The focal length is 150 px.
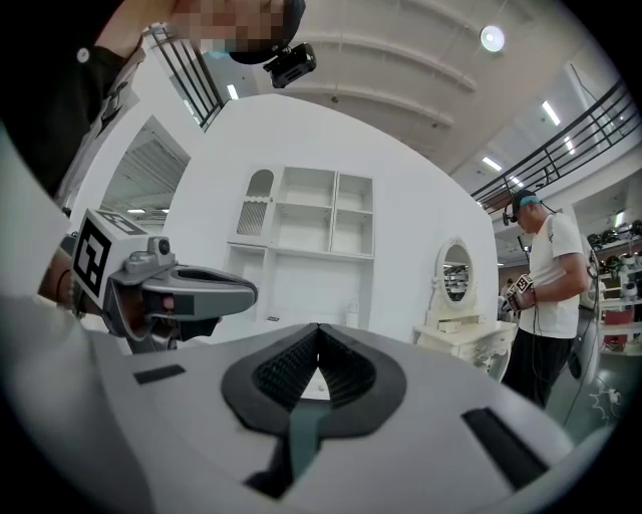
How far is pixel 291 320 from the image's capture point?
1095 millimetres

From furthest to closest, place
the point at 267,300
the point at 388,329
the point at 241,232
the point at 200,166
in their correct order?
the point at 200,166, the point at 388,329, the point at 267,300, the point at 241,232

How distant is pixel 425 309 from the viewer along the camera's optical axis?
1189mm

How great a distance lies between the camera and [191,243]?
3.748ft

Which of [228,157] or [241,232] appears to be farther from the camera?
[228,157]

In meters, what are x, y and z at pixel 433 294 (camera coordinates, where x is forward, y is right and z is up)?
(1.207, 1.050, -0.395)

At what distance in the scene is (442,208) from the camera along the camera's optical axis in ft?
4.648

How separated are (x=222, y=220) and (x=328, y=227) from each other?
95.4 centimetres

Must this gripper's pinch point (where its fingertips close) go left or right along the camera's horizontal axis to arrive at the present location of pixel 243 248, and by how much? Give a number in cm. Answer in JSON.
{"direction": "left", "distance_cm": 52.1}

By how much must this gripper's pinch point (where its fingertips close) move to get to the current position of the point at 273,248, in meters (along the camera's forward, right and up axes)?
(0.844, -0.307, 0.080)

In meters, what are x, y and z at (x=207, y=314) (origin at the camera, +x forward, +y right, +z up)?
(0.102, -0.094, -0.051)

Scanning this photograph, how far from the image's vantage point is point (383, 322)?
1.143 metres

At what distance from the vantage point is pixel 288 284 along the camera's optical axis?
1.151 m

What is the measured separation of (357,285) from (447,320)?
845mm

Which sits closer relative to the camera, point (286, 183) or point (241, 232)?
point (241, 232)

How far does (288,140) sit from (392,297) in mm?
1898

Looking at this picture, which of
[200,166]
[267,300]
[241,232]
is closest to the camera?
[241,232]

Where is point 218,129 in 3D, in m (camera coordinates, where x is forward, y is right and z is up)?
(1.456, -1.400, 1.669)

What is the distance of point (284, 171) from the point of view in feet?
3.508

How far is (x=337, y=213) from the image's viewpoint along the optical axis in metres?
1.072

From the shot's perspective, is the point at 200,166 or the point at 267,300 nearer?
the point at 267,300

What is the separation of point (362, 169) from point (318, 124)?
82.2 centimetres

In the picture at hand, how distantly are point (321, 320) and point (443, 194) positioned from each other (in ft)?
6.381

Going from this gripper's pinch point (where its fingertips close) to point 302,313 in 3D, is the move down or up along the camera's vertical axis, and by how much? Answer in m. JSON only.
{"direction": "down", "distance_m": 0.418}

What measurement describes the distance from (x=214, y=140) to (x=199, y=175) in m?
0.584

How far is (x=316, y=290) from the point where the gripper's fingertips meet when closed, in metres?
1.078

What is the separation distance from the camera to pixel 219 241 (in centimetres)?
116.4
